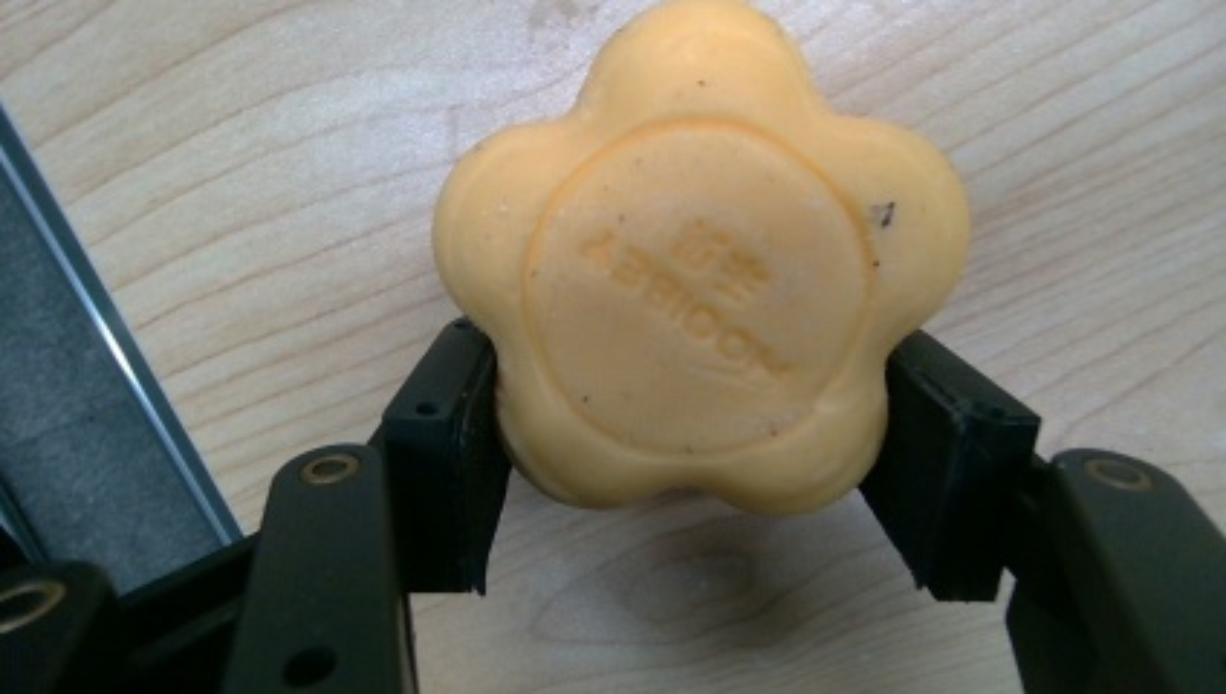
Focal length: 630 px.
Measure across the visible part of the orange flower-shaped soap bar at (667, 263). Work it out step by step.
Actual size: about 5.9 cm
Edge pixels: (501, 133), (883, 432)
Size in the image = sqrt((883 - 501)^2 + (432 - 133)^2) = 485 px
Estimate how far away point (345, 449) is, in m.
0.072
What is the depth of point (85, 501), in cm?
88.8
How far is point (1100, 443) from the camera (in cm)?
10.2
